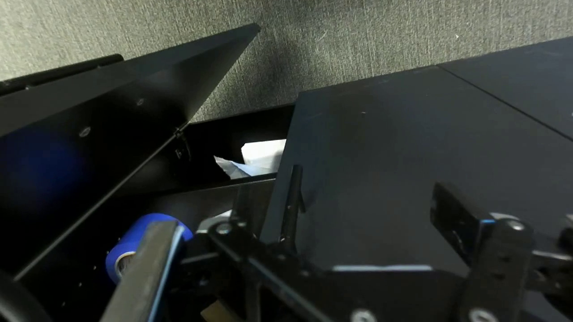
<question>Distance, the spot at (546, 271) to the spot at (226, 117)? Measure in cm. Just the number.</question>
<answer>79.3</answer>
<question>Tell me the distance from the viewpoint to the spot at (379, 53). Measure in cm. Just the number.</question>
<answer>85.4</answer>
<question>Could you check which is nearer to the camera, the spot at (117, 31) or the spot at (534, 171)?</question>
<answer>spot at (534, 171)</answer>
